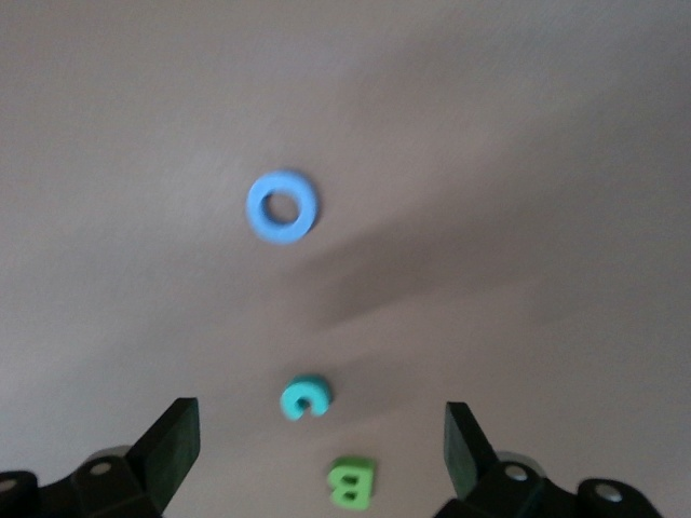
In 3D, how far are the fingertips from the green letter at (351,475)?
~0.096 metres
